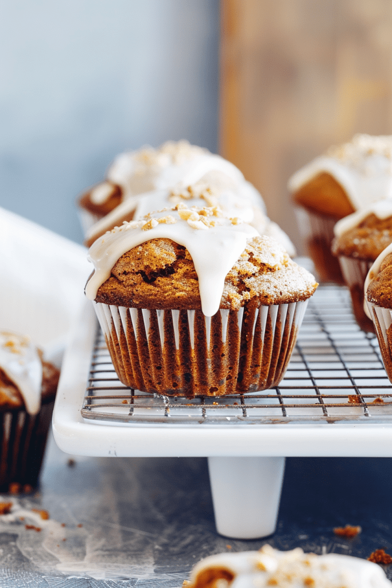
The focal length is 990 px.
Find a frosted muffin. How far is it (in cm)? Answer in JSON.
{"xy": [197, 303], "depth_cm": 32.5}
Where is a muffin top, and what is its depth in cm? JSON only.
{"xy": [193, 265], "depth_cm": 32.9}
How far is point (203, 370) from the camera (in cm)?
33.9
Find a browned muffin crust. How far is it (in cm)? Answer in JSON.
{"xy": [179, 278], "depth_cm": 32.7}
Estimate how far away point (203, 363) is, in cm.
33.9
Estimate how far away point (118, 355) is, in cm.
34.9
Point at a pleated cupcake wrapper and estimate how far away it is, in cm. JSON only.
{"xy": [201, 348], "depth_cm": 33.8}
